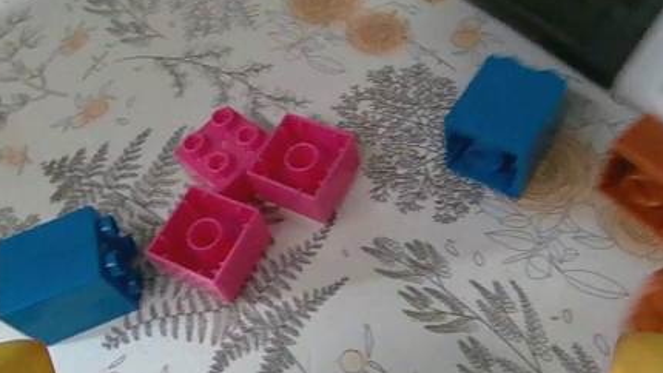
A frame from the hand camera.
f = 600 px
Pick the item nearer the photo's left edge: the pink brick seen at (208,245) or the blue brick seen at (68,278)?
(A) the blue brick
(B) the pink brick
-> A
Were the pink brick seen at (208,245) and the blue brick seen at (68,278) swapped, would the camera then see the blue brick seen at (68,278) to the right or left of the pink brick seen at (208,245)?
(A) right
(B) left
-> A
